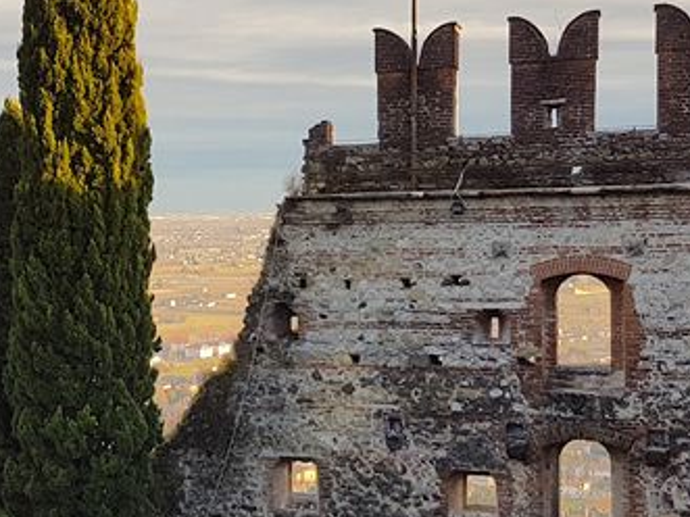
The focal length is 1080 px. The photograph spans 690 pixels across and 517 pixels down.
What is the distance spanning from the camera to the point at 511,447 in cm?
1469

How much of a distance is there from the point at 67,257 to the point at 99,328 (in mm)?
970

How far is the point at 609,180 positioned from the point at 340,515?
5812 mm

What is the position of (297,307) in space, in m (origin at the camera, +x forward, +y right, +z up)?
(15.44, -0.71, -0.70)

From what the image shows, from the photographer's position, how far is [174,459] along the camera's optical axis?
15.7m

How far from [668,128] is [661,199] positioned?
2.93 ft

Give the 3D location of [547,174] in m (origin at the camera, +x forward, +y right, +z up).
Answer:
(14.57, 2.58, 1.10)

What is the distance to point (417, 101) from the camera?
14.9 meters

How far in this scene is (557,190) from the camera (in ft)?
47.1

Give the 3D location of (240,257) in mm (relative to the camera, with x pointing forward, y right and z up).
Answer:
(15875, -1554, 14)

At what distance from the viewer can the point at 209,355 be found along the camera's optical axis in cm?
1652

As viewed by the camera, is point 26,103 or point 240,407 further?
point 240,407

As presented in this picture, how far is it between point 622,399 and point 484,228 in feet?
9.07

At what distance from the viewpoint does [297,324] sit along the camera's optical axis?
15503 millimetres

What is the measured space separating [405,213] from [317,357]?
2365mm

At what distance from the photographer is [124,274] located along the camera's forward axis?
527 inches

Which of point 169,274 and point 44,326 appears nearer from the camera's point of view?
point 44,326

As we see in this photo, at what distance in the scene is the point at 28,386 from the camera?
1306cm

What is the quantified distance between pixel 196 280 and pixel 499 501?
34.9ft

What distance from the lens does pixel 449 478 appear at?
49.3 feet
